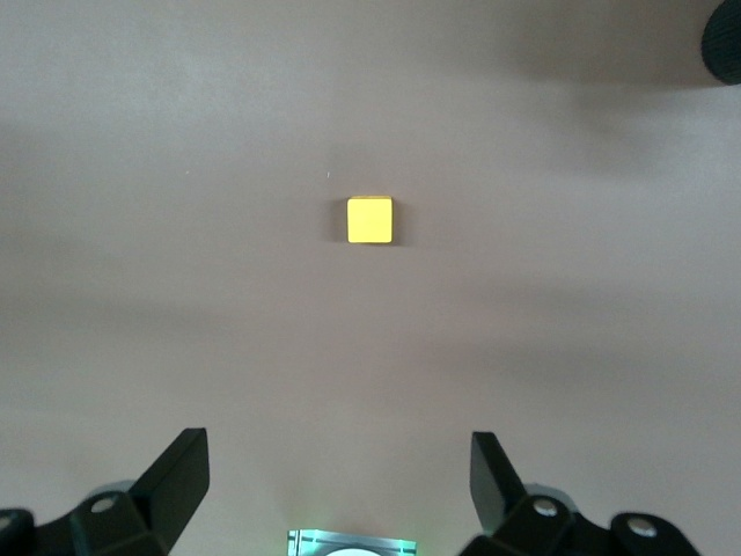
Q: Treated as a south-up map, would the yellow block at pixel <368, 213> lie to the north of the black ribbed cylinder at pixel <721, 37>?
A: yes
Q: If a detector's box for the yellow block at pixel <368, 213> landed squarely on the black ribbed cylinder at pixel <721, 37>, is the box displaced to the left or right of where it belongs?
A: right
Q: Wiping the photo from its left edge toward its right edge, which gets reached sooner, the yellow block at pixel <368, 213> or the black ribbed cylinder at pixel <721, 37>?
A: the yellow block
